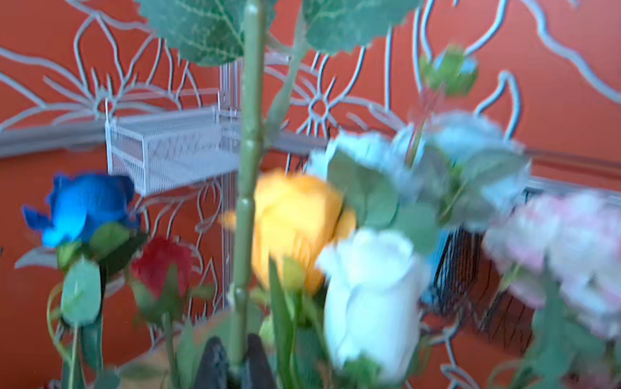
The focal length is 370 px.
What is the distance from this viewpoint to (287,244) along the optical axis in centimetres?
19.0

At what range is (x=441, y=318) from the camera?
63.4 centimetres

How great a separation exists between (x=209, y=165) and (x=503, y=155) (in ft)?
1.544

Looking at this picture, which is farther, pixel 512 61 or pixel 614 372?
pixel 512 61

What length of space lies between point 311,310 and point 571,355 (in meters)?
0.113

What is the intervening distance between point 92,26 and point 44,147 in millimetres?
201

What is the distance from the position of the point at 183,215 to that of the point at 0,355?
381 millimetres

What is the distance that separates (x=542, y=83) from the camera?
477 millimetres

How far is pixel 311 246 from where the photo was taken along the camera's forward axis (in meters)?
0.191

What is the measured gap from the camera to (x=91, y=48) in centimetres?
53.5

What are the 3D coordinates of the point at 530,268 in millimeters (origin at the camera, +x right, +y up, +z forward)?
(107, -33, 223)

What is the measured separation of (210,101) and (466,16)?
48.5 cm

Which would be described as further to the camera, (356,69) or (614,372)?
(356,69)

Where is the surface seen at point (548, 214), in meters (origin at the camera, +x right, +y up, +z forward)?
(0.117, -0.007, 0.221)

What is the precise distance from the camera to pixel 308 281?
195 millimetres

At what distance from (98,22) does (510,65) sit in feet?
1.962

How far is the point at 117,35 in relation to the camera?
0.562m

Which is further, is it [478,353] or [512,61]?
[478,353]

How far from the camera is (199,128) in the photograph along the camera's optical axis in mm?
567

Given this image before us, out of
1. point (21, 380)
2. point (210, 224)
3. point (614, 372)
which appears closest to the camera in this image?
point (614, 372)

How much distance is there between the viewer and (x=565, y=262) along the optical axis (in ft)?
0.691

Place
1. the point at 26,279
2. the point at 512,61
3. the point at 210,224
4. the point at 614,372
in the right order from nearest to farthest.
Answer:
the point at 614,372, the point at 512,61, the point at 26,279, the point at 210,224

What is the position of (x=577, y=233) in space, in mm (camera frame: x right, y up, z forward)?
(122, -15, 210)
